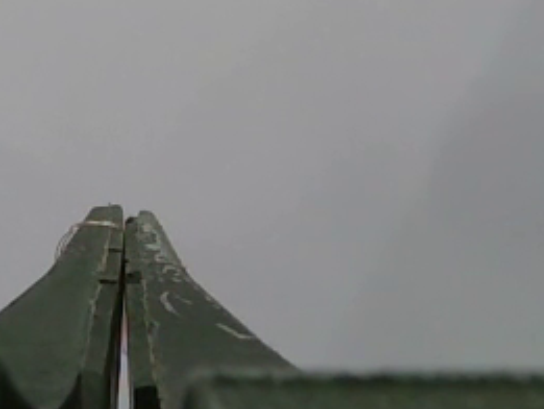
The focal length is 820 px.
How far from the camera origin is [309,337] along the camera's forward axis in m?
0.812

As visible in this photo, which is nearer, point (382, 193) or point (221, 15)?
point (221, 15)

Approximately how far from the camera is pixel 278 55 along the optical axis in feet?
2.407

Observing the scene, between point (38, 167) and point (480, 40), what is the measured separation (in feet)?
1.367

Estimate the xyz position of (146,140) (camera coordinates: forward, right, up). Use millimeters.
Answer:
(738, -115, 58)

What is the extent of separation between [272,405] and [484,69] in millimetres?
766

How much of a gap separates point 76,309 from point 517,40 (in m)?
0.730

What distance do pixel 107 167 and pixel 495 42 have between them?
0.368m

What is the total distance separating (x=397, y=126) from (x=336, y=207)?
0.304 feet

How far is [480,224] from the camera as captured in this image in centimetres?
80.5

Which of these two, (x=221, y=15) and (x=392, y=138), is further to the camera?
(x=392, y=138)

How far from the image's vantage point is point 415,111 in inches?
30.18

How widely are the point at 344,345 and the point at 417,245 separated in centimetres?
11.9

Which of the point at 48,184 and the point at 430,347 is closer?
the point at 48,184

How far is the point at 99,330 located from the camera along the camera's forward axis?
3.46 inches

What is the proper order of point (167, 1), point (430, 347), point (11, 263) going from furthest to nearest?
1. point (430, 347)
2. point (11, 263)
3. point (167, 1)

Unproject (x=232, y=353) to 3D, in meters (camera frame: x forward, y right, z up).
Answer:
(0.084, -0.004, -0.015)

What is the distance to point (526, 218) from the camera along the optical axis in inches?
31.91

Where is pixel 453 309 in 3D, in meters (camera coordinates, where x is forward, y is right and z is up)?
(0.826, 0.168, -0.098)

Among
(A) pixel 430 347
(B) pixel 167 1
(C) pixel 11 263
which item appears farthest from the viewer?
(A) pixel 430 347

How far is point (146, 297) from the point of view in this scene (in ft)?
0.322

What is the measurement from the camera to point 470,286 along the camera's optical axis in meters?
0.821

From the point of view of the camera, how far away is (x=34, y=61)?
70.3cm
